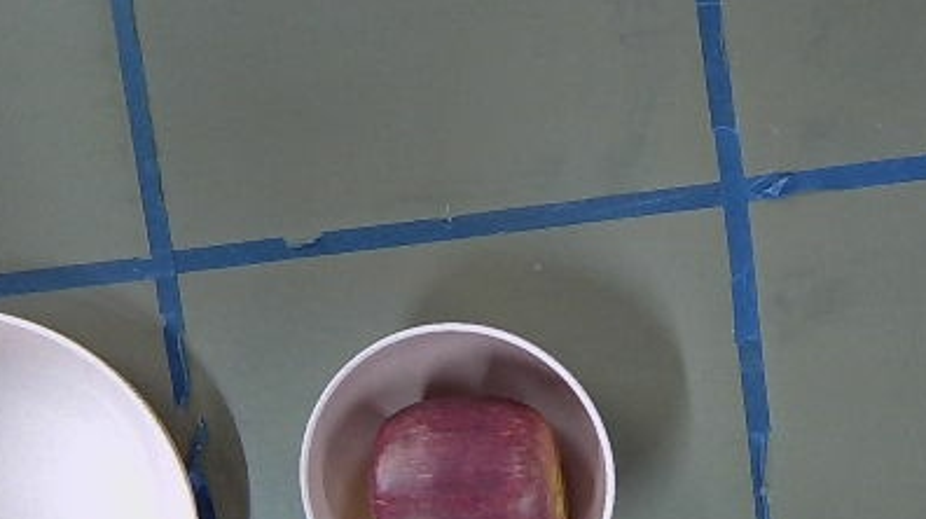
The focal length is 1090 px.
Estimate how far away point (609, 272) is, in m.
0.452
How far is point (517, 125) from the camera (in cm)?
44.7
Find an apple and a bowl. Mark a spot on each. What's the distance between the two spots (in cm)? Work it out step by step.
Apple: at (466, 471), depth ≈ 40.5 cm
Bowl: at (457, 358), depth ≈ 43.7 cm
Offset in the image plane ≈ 4.0 cm
Depth offset = 43.7 - 40.5 = 3.2 cm
Distance = √(offset in the image plane² + depth offset²) = √(4.0² + 3.2²) = 5.1 cm
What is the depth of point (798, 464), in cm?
45.4
